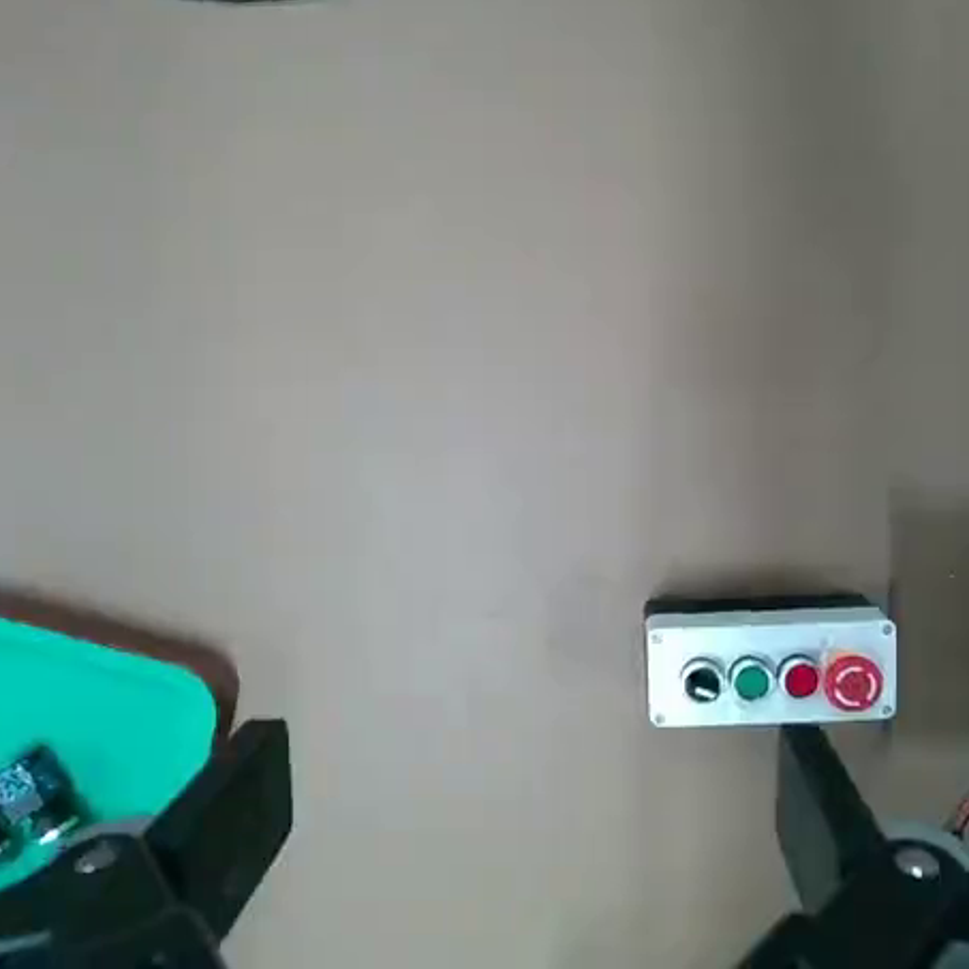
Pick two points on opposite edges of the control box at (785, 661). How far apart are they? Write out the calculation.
Physical size ≈ 16.9 cm
Endpoints: (646, 665), (894, 659)
Size in pixels = √((894 − 646)² + (665 − 659)²) = 248 px
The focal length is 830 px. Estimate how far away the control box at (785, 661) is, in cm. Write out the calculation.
Depth = focal length × physical size ÷ size in pixels = 830 × 16.9 ÷ 248 = 56.6 cm
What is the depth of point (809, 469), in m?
0.616
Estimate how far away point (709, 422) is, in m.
0.614
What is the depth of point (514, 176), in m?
0.596
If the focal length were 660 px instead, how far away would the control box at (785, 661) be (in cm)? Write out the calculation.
Depth = focal length × physical size ÷ size in pixels = 660 × 16.9 ÷ 248 = 45.0 cm
